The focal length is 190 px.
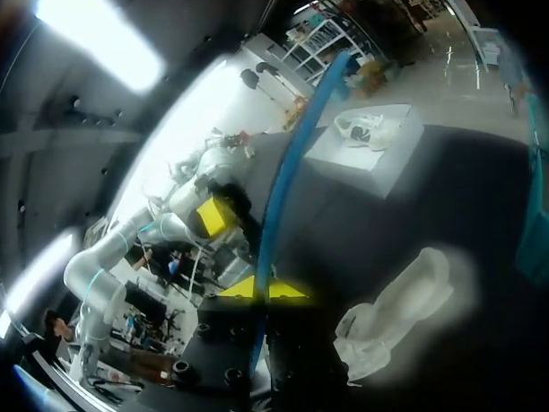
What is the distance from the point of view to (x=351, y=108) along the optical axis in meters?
2.690

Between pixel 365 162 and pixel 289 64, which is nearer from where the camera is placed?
pixel 365 162

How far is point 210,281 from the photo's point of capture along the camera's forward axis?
2027mm

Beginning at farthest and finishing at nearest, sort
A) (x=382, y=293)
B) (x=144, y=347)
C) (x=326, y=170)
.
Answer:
1. (x=144, y=347)
2. (x=326, y=170)
3. (x=382, y=293)

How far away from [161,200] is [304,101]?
4.400m

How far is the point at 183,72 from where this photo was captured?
3224 mm

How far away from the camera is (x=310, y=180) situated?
2.577 feet

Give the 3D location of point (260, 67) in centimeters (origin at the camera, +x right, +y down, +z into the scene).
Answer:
(-29.5, -345.1, 381.0)

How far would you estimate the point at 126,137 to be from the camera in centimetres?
274.8

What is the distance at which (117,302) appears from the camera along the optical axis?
297 millimetres

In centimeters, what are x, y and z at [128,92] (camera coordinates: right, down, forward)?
(-256.9, -205.5, 217.1)

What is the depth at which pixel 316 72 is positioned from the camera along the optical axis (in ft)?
12.788

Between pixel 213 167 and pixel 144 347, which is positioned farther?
pixel 144 347

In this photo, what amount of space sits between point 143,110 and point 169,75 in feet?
3.215

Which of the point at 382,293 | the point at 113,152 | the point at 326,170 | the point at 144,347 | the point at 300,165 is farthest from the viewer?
the point at 113,152

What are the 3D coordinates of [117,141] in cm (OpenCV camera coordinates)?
(-297.4, -126.1, 254.9)

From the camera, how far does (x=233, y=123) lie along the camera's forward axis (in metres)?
4.166

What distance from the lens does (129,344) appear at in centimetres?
193.1

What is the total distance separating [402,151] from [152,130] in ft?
14.776

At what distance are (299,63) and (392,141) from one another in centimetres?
513.5

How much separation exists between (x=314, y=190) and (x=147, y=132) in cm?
425.2

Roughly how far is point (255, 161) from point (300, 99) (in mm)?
3663
